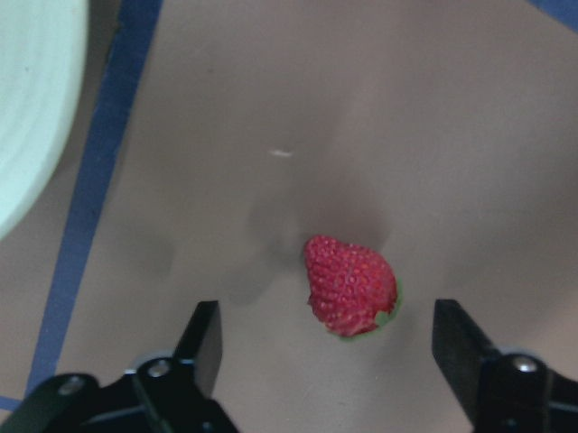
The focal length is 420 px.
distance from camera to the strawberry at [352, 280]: 5 inches
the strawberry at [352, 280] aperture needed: 1 inch
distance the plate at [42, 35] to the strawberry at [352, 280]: 4 inches
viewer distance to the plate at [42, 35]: 4 inches
